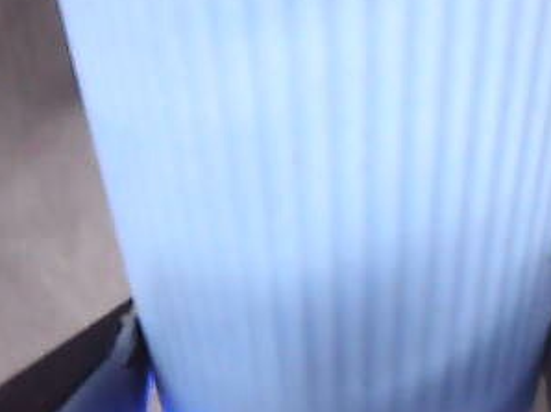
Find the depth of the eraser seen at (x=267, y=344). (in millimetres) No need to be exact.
There isn't an eraser in this view.
Determine whether point (x=12, y=54) or point (x=154, y=248) is closer to the camera.
point (x=154, y=248)
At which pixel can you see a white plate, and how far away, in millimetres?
I can't answer that: there isn't a white plate in the photo.
